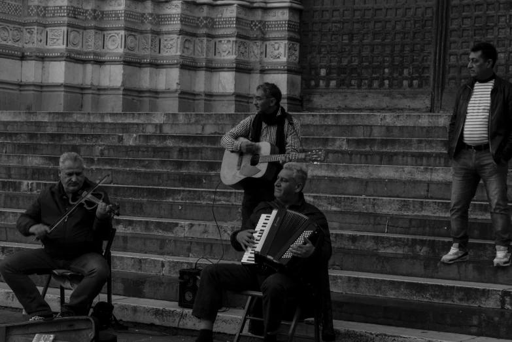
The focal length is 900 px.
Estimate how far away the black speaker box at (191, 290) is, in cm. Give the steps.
Opposite edges: (190, 267), (182, 308)
Actual size ≈ 35.5 cm
Size in pixels = √((190 − 182)² + (308 − 267)²) = 42 px
Distance = focal length × actual size ÷ size in pixels = 900 × 35.5 ÷ 42 = 760.7 cm
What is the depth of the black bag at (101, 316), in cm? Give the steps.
Opposite edges: (102, 301), (102, 329)
Actual size ≈ 23.4 cm
Size in pixels = 329 − 301 = 28 px
Distance = focal length × actual size ÷ size in pixels = 900 × 23.4 ÷ 28 = 752.1 cm
